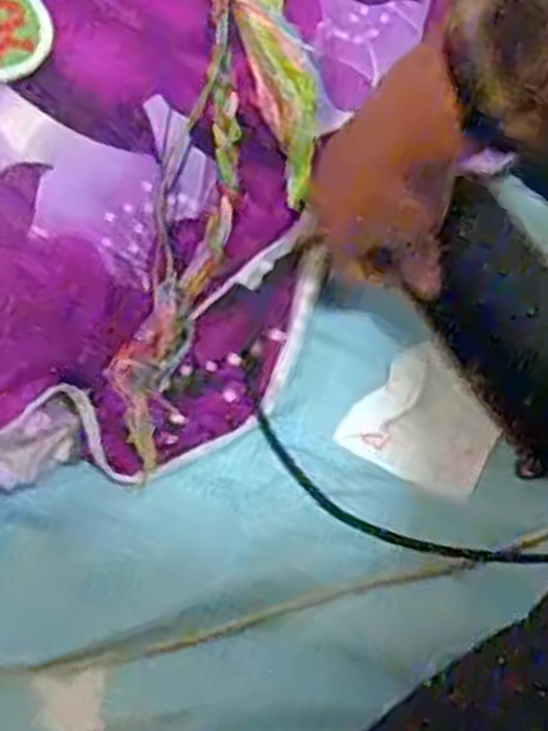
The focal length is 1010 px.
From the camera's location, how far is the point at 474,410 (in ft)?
1.80

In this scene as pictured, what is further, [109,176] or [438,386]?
[438,386]

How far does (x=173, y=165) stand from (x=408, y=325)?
161 mm

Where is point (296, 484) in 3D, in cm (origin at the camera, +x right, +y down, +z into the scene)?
(1.2, 6.1, 52.3)

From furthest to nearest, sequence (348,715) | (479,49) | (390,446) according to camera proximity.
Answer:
(390,446) → (348,715) → (479,49)

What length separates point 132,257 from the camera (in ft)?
1.70

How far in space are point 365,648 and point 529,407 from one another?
0.519 feet

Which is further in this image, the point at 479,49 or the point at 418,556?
the point at 418,556

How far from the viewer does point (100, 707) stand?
0.48 metres

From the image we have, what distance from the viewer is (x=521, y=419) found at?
54.3cm

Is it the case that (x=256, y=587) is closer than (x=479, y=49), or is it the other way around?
(x=479, y=49)

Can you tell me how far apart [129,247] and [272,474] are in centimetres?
13.7

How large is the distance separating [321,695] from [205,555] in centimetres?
8.6

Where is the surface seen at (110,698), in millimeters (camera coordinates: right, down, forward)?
(-74, 152, 476)

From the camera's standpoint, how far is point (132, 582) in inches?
19.40

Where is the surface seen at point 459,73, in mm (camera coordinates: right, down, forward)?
(70, -110, 374)

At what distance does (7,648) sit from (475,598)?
0.22 metres

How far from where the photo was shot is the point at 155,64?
20.48 inches

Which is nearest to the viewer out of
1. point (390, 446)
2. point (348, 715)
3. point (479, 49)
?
point (479, 49)

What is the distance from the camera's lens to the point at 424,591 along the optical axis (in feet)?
1.62

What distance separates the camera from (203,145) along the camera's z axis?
0.53 m

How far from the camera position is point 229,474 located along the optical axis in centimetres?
52.4

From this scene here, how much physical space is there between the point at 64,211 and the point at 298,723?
0.870 ft
